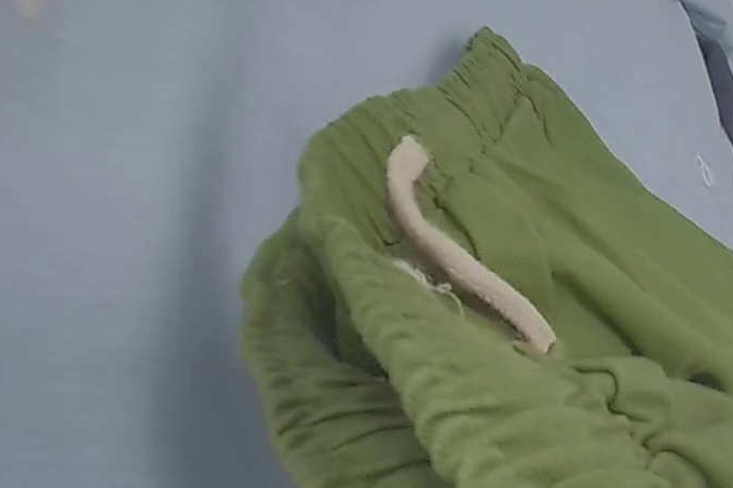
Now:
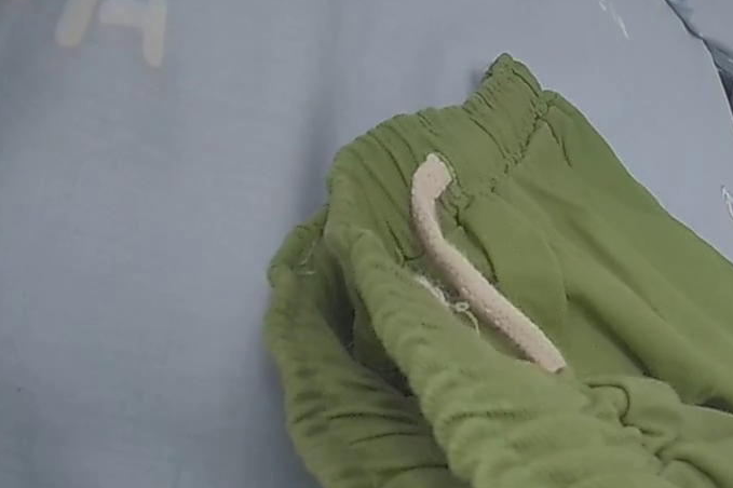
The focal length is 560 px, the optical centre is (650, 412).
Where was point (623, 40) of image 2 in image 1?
out of view
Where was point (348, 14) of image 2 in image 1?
out of view
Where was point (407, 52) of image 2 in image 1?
out of view
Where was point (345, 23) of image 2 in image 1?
out of view
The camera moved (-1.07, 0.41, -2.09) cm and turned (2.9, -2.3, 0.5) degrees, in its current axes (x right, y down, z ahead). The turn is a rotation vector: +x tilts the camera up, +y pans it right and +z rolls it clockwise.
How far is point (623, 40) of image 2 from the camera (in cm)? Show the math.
Match in image 1: out of view, so can't triangulate
Depth: about 42.2 cm
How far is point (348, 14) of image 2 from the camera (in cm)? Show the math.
Match in image 1: out of view, so can't triangulate
Depth: about 15.9 cm
